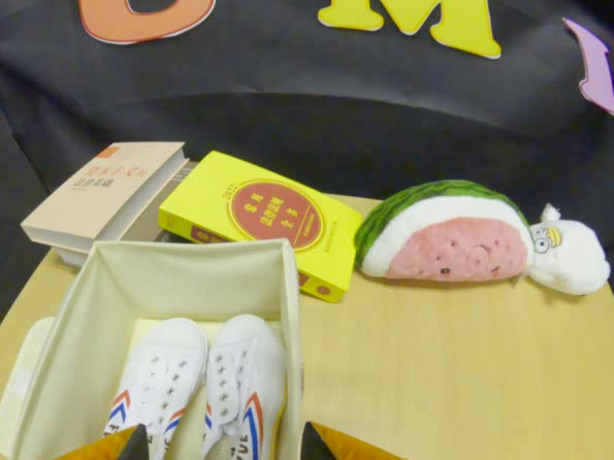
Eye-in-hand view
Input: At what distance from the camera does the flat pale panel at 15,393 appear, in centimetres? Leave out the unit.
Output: 24
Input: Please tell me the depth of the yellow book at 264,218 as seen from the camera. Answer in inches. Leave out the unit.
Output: 17
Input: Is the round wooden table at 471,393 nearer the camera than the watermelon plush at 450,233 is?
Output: yes
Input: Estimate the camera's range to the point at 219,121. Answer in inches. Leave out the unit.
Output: 24
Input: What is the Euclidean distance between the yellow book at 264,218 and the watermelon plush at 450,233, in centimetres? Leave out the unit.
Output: 25
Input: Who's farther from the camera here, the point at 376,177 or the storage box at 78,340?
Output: point at 376,177
